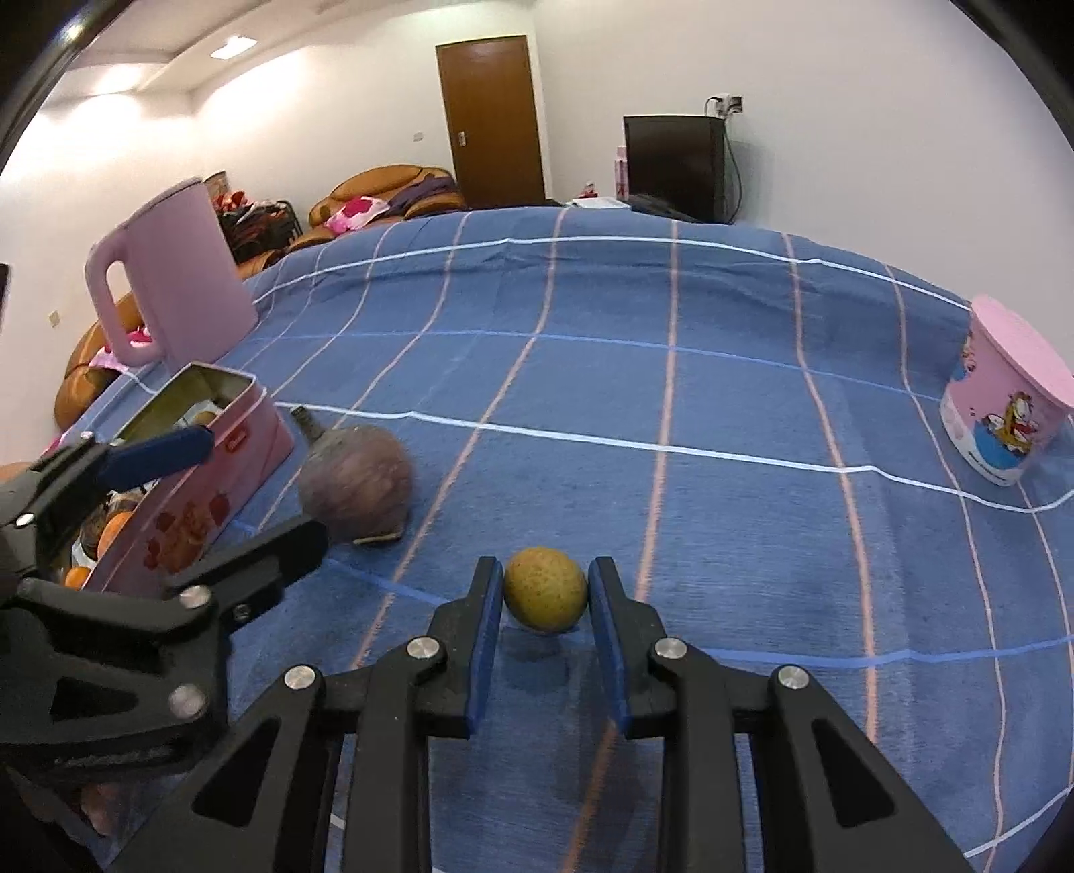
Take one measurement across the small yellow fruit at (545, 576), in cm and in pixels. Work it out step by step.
Actual size: about 2.5 cm
Endpoints: (545, 547), (545, 632)
Size in pixels = 632 - 547 = 85 px
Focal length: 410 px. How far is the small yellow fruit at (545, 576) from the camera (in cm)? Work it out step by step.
Depth = focal length * actual size / size in pixels = 410 * 2.5 / 85 = 12.1 cm
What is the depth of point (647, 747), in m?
0.097
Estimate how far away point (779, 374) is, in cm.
21.3
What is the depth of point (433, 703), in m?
0.065
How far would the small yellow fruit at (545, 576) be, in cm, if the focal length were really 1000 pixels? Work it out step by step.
Depth = focal length * actual size / size in pixels = 1000 * 2.5 / 85 = 29.4 cm
